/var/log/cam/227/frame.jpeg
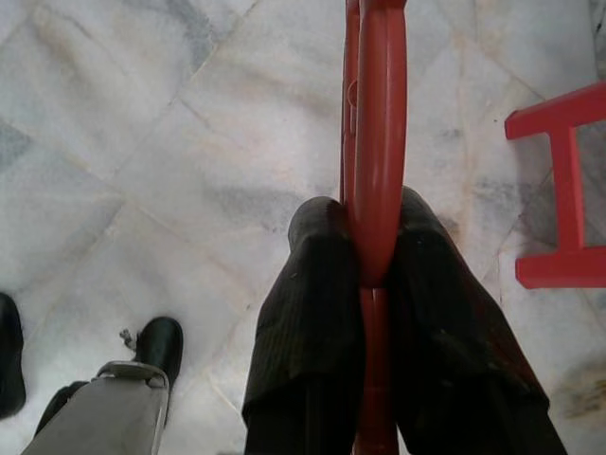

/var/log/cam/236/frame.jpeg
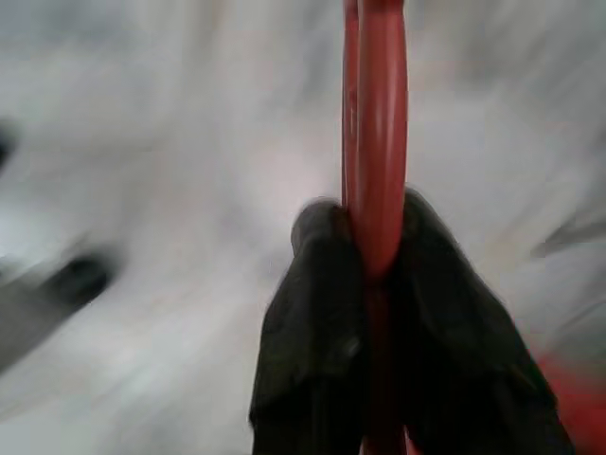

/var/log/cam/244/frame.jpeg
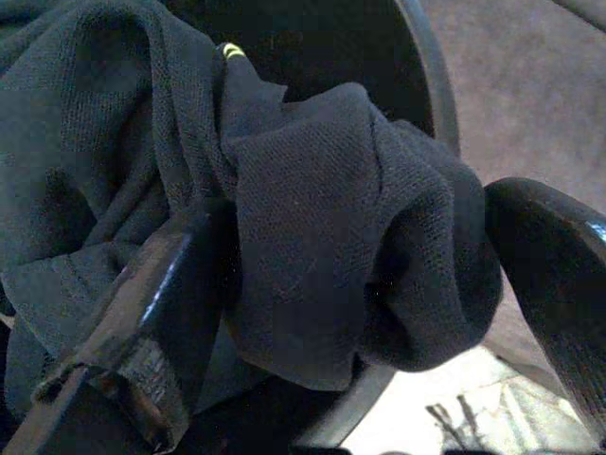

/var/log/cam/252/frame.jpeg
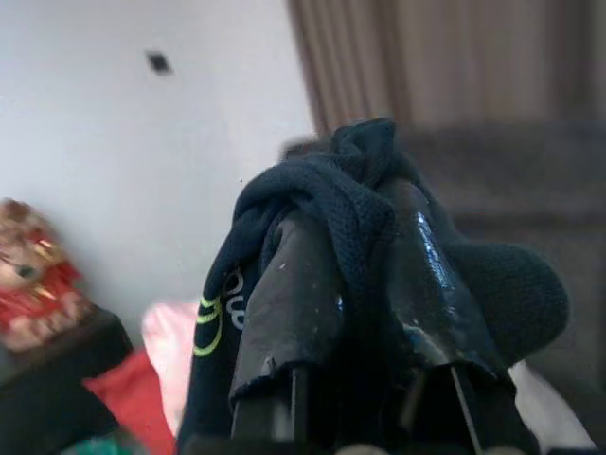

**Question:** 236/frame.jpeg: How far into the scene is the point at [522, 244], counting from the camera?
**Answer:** About 83.7 centimeters.

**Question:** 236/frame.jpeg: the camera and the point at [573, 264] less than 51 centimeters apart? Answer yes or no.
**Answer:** no

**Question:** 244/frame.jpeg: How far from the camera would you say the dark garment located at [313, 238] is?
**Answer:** I'd say 7.5 centimeters.

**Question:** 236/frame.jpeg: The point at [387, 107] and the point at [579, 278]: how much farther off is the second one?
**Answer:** Something like 80.3 centimeters.

